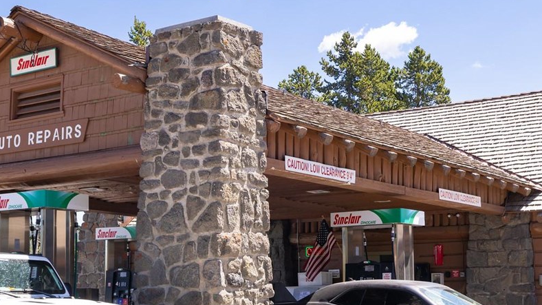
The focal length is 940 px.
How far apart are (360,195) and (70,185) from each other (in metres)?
5.35

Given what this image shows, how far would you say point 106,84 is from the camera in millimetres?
13360

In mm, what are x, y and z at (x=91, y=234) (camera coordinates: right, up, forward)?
(-5293, -2406, 27266)

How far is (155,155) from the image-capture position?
12469mm

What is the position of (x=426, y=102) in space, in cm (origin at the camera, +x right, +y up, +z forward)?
(882, 285, 5415)

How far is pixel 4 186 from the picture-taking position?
15.0 m

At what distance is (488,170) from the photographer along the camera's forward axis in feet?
63.3

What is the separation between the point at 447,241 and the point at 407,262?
4.46 m

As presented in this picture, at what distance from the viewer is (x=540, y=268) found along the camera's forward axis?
20.0 meters

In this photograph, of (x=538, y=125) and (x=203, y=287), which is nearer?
(x=203, y=287)

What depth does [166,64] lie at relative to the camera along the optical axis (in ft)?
41.1

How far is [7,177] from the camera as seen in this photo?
46.9ft

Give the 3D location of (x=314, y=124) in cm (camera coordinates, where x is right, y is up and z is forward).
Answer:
(64, 40, 1386)

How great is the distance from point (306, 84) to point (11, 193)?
3902 centimetres

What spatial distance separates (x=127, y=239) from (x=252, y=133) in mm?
12211

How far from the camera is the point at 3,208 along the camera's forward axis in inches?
550

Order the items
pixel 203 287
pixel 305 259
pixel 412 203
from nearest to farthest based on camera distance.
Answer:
pixel 203 287 < pixel 412 203 < pixel 305 259

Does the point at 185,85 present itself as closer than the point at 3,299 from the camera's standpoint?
No

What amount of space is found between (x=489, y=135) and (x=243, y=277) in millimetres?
13234

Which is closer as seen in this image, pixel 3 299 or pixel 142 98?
pixel 3 299

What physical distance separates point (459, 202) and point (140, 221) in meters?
7.79

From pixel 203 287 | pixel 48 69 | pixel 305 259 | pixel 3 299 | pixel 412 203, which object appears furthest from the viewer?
pixel 305 259

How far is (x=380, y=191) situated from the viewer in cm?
1598
